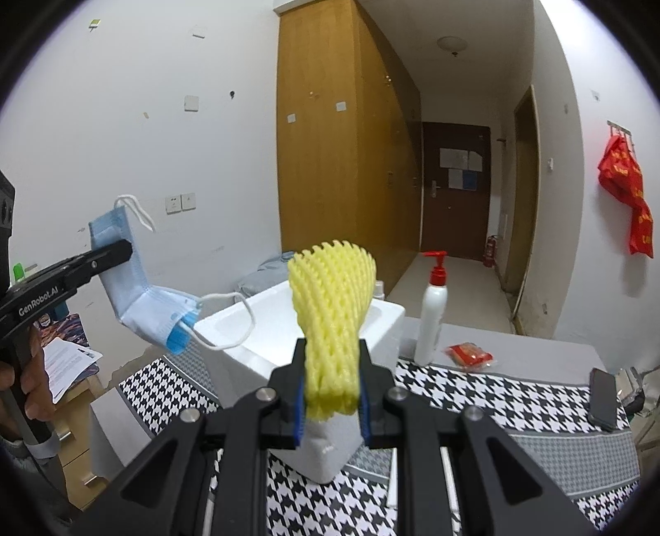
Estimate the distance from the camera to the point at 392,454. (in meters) 0.25m
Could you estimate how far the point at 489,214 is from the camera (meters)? 3.08m
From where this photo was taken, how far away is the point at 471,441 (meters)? 0.05m
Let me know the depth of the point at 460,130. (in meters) 2.85m
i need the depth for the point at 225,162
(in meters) 1.21m
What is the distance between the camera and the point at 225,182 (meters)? 1.24m
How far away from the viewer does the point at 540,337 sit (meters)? 1.15m
